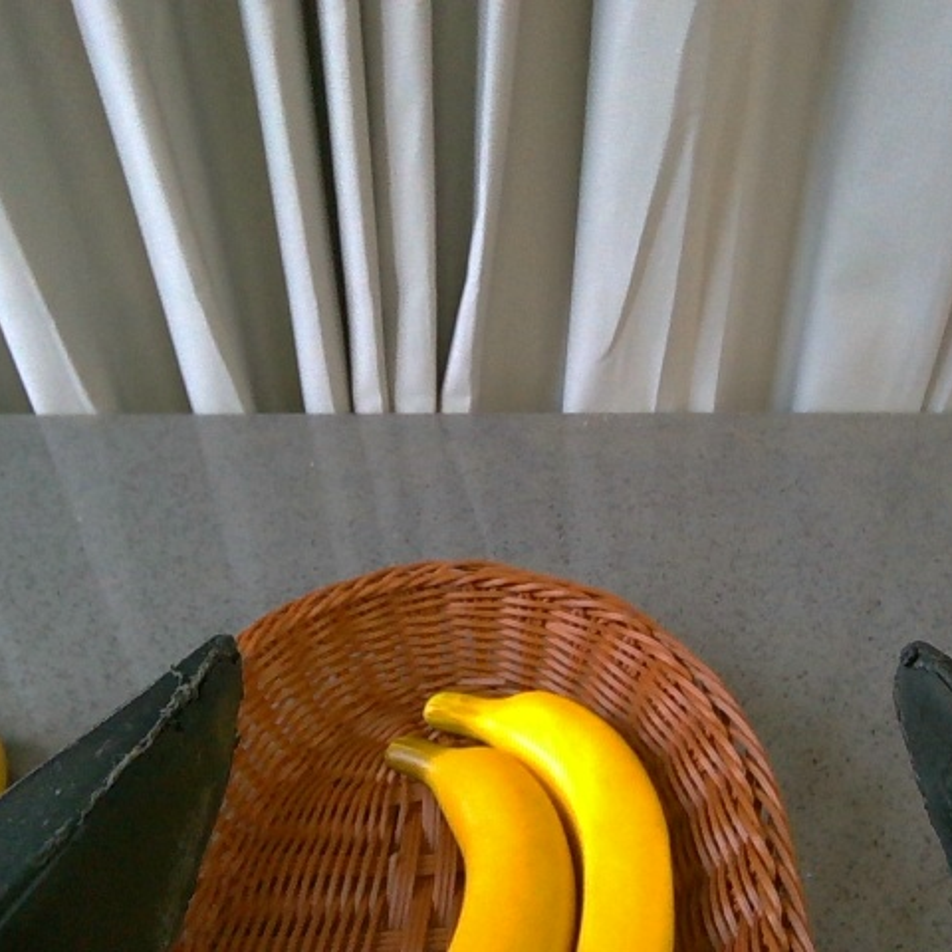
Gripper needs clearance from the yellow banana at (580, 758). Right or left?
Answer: Left.
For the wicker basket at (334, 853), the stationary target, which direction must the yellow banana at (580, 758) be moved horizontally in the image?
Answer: Left.
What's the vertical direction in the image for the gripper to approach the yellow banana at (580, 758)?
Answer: Down.
